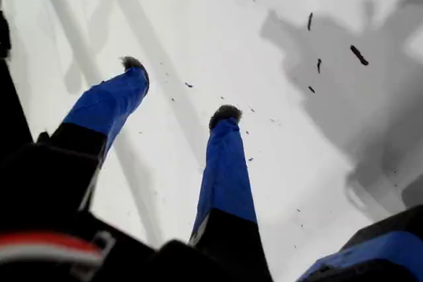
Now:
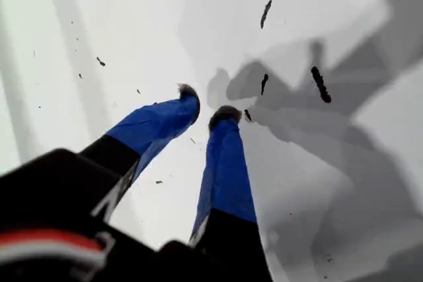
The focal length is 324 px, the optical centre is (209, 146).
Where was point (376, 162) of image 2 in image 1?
out of view
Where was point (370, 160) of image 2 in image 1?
out of view
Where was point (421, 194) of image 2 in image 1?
out of view
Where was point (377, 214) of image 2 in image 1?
out of view
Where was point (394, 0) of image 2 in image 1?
out of view
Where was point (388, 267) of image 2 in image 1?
out of view
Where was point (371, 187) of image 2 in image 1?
out of view
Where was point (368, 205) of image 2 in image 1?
out of view
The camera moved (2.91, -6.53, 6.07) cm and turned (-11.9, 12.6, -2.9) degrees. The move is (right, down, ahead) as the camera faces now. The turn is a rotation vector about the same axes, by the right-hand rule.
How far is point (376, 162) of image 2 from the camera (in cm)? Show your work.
Match in image 1: out of view, so can't triangulate
Depth by eye ≈ 15.5 cm
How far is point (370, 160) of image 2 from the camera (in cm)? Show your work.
Match in image 1: out of view, so can't triangulate
Depth by eye ≈ 15.6 cm
